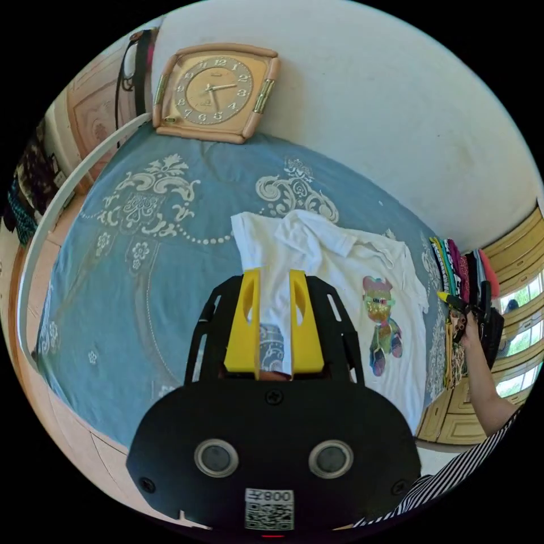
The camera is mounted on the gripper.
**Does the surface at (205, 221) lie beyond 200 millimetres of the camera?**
Yes.

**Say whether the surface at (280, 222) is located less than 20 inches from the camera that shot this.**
Yes.

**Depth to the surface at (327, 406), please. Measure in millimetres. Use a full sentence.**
The surface at (327, 406) appears at a camera distance of 43 millimetres.

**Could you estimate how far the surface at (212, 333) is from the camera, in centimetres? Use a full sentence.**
In camera coordinates, the surface at (212, 333) has a depth of 7.4 centimetres.

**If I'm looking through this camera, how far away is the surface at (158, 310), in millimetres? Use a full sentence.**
The surface at (158, 310) is at a depth of 226 millimetres.

